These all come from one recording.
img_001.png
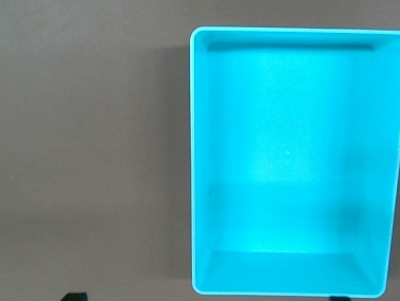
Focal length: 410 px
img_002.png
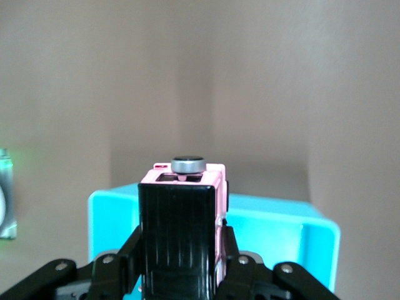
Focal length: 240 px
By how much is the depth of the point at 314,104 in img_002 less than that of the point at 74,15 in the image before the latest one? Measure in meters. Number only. 0.211
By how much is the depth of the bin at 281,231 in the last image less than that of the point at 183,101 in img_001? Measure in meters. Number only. 0.196
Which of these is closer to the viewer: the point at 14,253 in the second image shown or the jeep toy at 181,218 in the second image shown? jeep toy at 181,218 in the second image shown
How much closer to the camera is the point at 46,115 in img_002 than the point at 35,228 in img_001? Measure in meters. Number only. 0.173
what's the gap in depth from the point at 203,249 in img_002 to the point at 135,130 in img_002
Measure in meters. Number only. 0.268
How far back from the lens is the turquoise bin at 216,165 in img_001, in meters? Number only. 0.554
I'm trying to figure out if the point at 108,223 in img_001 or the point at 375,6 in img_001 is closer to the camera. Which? point at 375,6 in img_001
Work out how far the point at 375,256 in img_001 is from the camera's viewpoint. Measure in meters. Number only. 0.491
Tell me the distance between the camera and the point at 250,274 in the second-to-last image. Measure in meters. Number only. 0.520
